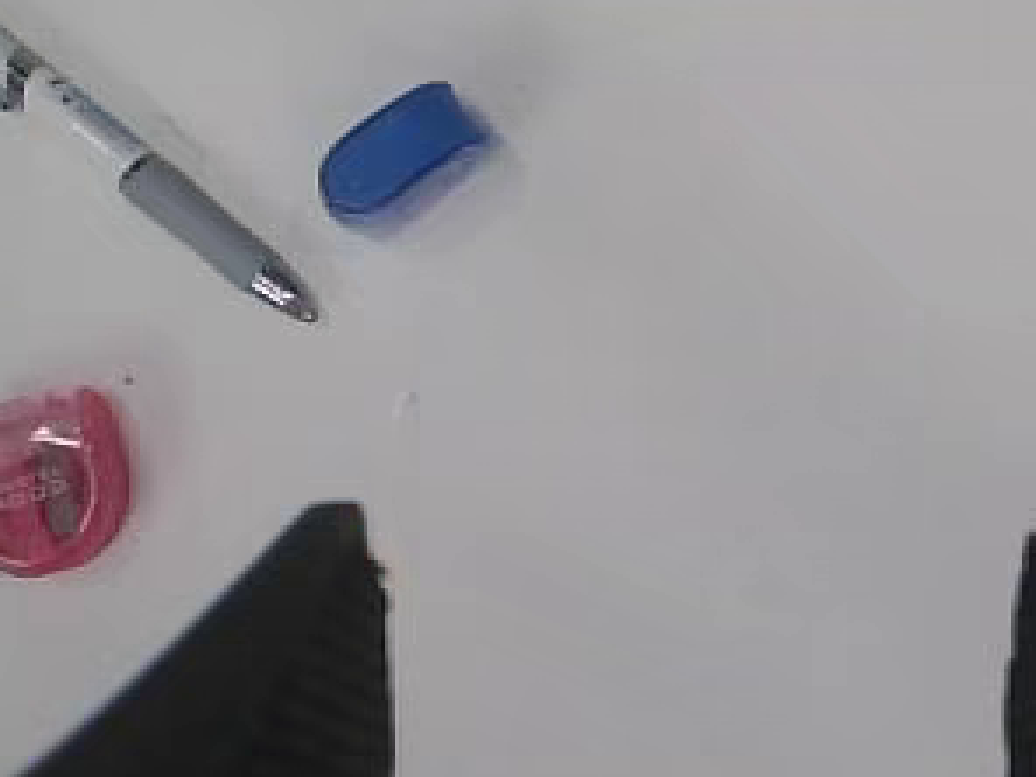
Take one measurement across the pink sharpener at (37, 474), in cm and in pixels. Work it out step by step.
Real size ~ 4.1 cm
Opposite edges: (16, 400), (64, 568)
Apparent size = sqrt((64 - 16)**2 + (568 - 400)**2) = 175 px
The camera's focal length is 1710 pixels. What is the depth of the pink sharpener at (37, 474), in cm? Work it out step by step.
Depth = focal length * real size / apparent size = 1710 * 4.1 / 175 = 40.1 cm
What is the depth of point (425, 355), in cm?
41.5
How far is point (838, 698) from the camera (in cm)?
40.6
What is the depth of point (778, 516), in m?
0.411
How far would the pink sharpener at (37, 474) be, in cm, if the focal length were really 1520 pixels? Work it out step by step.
Depth = focal length * real size / apparent size = 1520 * 4.1 / 175 = 35.6 cm
